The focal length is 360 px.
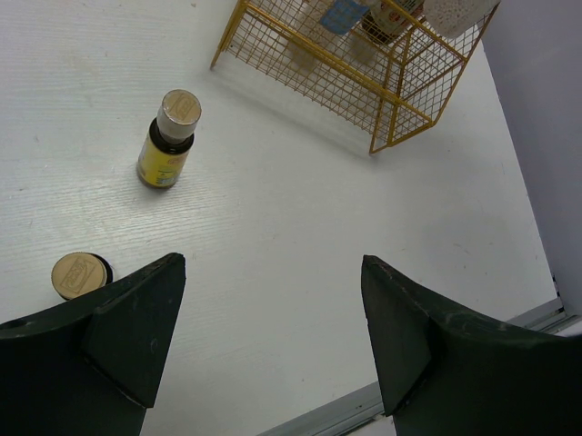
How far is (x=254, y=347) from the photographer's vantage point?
399 millimetres

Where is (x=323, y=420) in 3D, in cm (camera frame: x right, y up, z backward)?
(4.6, -23.5, -41.8)

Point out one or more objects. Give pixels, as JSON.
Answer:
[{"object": "rack", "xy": [383, 82]}]

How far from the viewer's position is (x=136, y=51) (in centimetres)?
40.3

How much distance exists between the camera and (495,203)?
24.96 inches

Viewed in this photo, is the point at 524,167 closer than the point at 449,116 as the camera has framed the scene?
No

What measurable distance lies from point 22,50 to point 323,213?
0.371 metres

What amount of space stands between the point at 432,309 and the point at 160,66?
423 mm

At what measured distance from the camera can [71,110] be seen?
1.190ft

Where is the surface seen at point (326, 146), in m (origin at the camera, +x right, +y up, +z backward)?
(0.059, 0.103, -0.494)

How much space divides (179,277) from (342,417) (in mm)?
376

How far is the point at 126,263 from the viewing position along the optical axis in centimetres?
35.9

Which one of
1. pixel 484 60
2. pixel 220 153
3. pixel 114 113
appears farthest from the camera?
pixel 484 60

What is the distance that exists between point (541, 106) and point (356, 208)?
1.605 ft

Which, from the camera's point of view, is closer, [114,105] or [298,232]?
[114,105]

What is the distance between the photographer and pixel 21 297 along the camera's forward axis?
31.6cm

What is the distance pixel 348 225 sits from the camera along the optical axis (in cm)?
48.5

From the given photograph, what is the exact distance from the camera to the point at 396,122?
1.820ft
